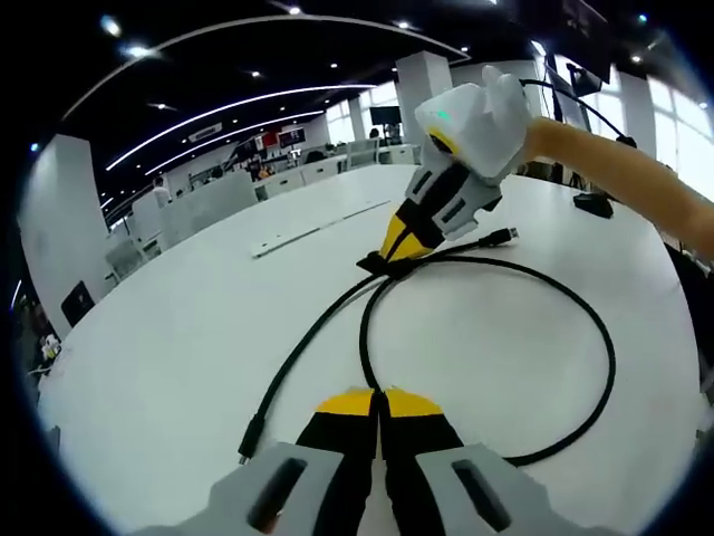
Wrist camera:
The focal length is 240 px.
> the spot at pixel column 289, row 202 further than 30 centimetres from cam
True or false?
True.
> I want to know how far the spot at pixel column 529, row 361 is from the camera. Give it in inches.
5.1 inches.
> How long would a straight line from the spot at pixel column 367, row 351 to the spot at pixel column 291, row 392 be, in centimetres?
6.4 centimetres.
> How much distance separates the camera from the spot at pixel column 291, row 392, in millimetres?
145 millimetres.
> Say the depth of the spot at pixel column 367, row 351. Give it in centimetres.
16.5 centimetres.
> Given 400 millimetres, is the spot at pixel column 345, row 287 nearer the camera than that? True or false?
True.
